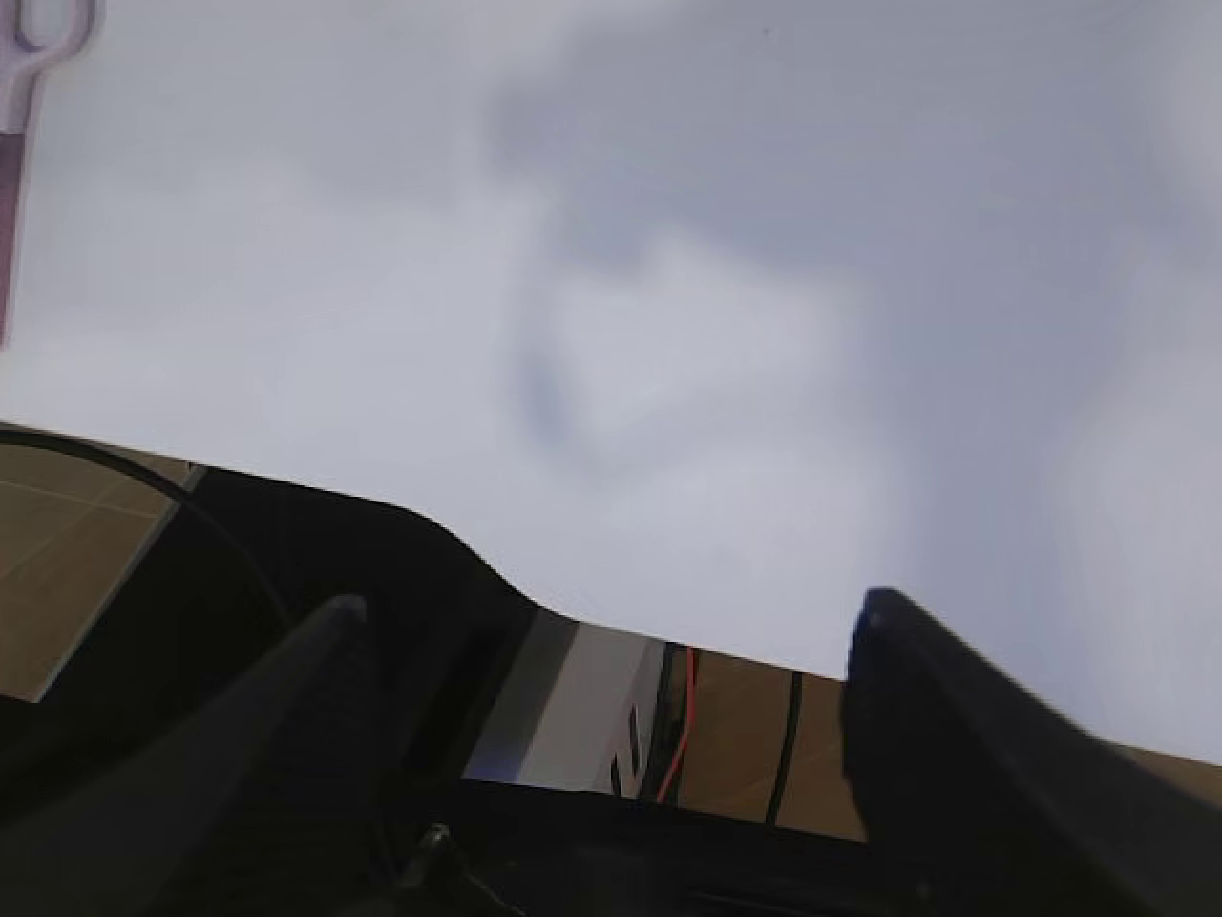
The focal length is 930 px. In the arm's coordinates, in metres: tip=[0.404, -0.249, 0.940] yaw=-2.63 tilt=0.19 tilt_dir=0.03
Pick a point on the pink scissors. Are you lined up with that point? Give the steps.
Pink scissors: pixel (29, 79)
Where the gripper would land: (686, 340)
Offset right in the picture ≈ -0.185 m
Offset up in the picture ≈ 0.067 m
Picture right, in the arm's axes = (cos(yaw), sin(yaw)) = (cos(-2.63), sin(-2.63)) = (-0.872, -0.490)
Picture up, in the arm's axes = (-sin(yaw), cos(yaw)) = (0.490, -0.872)
Move = offset right × picture right + offset up × picture up = -0.185 × (-0.872, -0.490) + 0.067 × (0.490, -0.872) = (0.194, 0.032) m
Target = tip + move = (0.404, -0.249) + (0.194, 0.032) = (0.598, -0.217) m
Distance to move = √(0.194² + 0.032²) = 0.197 m
Lined up (within 0.02 m)? 0.197 ≥ 0.02, so no
